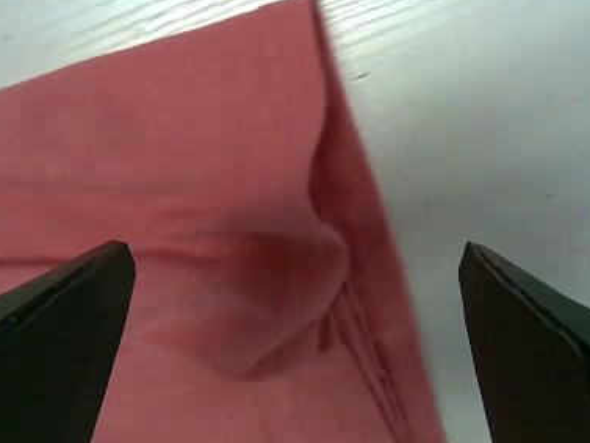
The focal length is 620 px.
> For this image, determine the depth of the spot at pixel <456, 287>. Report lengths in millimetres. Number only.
213
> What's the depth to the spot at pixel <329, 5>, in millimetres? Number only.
194
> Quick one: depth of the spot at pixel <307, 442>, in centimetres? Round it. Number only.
24
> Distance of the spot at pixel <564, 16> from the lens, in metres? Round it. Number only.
0.18
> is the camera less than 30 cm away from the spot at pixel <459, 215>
yes
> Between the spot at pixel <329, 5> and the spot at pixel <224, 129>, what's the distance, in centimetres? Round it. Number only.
5
